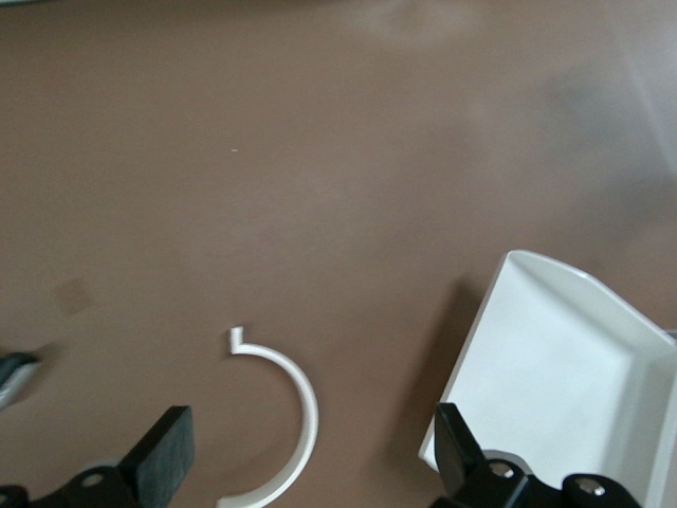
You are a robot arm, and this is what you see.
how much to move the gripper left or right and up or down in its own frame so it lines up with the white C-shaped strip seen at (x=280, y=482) Left by 0.053 m, down by 0.189 m.
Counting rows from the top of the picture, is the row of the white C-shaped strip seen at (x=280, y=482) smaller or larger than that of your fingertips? Larger.
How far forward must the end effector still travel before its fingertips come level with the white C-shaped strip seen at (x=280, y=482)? 0.238 m.
